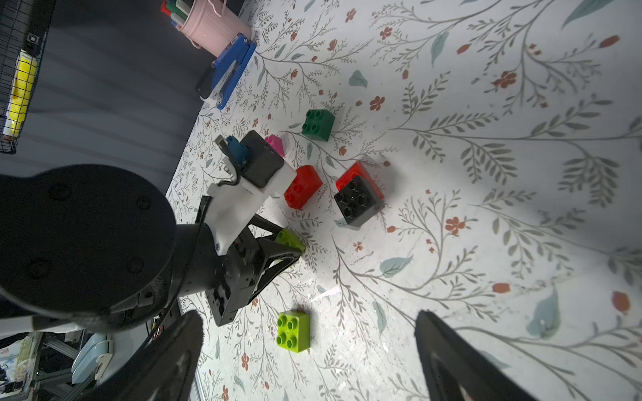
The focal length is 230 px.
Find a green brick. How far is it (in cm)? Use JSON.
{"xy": [293, 323], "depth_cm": 23.9}
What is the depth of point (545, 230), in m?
0.148
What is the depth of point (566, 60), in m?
0.157
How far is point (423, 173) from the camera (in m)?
0.205
